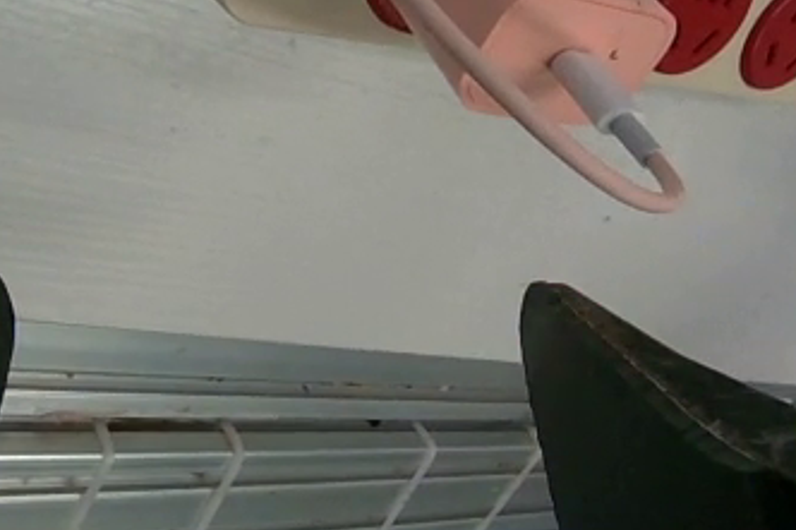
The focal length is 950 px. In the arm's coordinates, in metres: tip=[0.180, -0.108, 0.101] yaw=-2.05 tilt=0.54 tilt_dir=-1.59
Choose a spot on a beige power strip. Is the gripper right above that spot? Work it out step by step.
Beige power strip: pixel (790, 20)
Going straight down, the gripper lands at: (90, 62)
Error right in the image: about 0.190 m
Error up in the image: about -0.017 m (as if seen from straight overhead; perspective puts the point's pixel above the landing spot)
Image right, in the arm's axes = (cos(yaw), sin(yaw)) = (cos(-2.05), sin(-2.05)) = (-0.461, -0.887)
Image up, in the arm's axes = (-sin(yaw), cos(yaw)) = (0.887, -0.461)
Move = error right * image right + error up * image up = 0.190 * (-0.461, -0.887) + (-0.017) * (0.887, -0.461) = (-0.103, -0.161) m
New position = tip + move = (0.180, -0.108) + (-0.103, -0.161) = (0.077, -0.269) m
Distance to move = sqrt((-0.103)^2 + (-0.161)^2) = 0.191 m
Lined up (within 0.02 m)? 0.191 >= 0.02, so no
